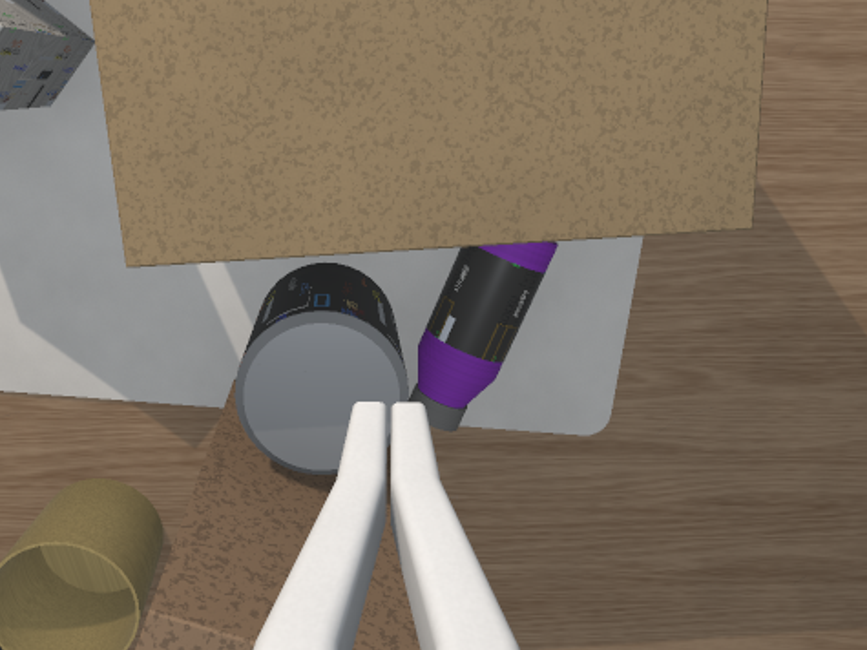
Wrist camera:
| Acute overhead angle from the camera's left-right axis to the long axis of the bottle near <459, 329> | 67° |
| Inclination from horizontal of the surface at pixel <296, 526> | 90° |
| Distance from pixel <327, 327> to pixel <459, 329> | 0.096 m |
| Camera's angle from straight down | 17° |
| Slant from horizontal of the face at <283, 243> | 0° |
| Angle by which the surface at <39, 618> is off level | 88° |
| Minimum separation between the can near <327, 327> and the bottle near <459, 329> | 0.011 m |
